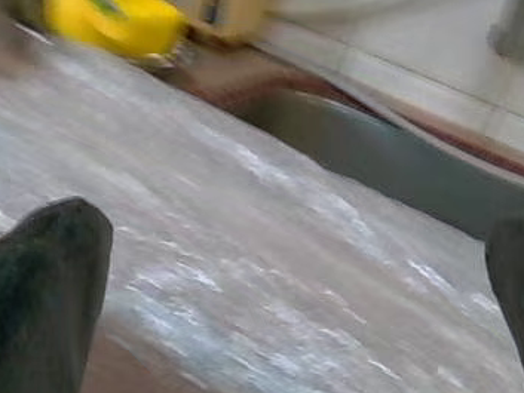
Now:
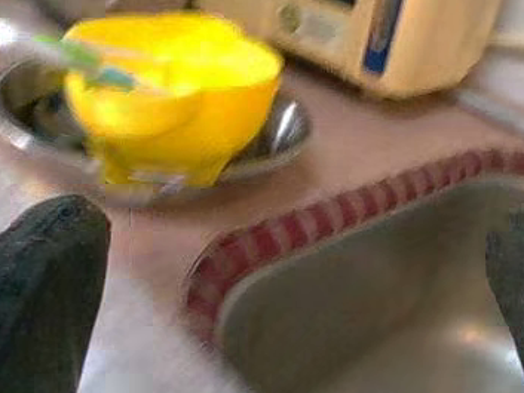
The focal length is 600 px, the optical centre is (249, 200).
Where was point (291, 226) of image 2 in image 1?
hidden
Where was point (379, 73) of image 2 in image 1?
[211, 24]
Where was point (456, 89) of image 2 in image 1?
[250, 39]
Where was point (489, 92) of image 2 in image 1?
[267, 43]
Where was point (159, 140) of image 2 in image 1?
[127, 46]
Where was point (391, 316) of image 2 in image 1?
hidden
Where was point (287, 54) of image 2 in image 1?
hidden
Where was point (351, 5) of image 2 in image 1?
out of view
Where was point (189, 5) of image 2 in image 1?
out of view
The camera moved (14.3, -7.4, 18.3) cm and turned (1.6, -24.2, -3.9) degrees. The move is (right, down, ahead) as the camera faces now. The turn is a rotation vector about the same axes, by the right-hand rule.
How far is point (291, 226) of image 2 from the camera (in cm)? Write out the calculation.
Same point in image 1: hidden, so can't triangulate
Estimated depth ~ 28.3 cm
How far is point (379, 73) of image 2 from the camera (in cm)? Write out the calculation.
Same point in image 1: (211, 24)
Lens distortion: small
Without the rotation = (211, 24) rotated by (-1.6, 24.2, 3.9) degrees = (486, 37)
Shift in x = 486 - 379 = 107 px
Pixels from centre = 486 - 249 = 237 px
Depth = (focal length * move right - pixels from centre * move ahead) / shift = (600 * 14.3 - 237 * 18.3) / 107 = (8580 - 4337.1) / 107 = 4242.9 / 107 = 39.7 cm
